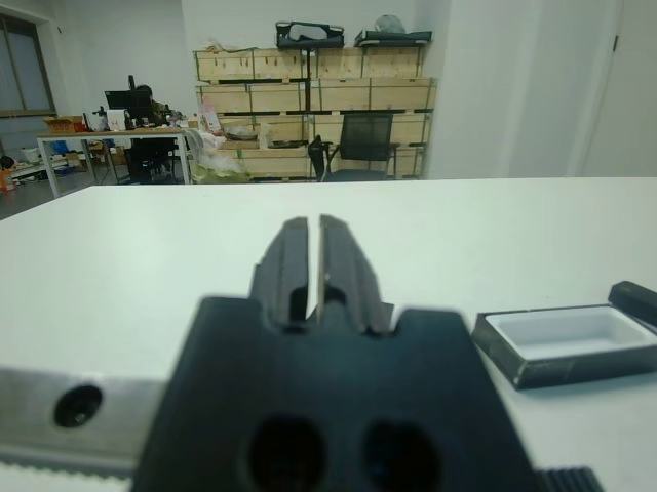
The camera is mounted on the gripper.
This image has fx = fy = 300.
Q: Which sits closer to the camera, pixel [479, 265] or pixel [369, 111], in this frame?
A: pixel [479, 265]
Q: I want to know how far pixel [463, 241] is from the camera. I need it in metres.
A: ~0.38 metres
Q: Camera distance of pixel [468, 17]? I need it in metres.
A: ~2.03 metres
